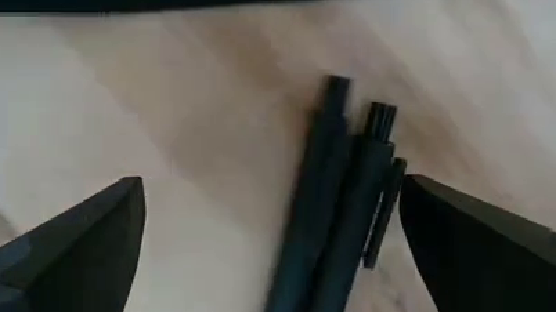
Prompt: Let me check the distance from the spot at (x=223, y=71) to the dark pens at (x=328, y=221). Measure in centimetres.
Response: 4.8 centimeters

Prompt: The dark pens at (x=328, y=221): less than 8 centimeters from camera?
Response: no

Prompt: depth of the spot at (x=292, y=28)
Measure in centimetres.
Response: 11.0 centimeters

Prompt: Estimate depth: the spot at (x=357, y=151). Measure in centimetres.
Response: 11.7 centimeters

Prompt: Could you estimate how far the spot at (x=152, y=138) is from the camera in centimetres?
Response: 11.5 centimeters

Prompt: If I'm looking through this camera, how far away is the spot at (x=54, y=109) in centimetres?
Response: 11.1 centimeters

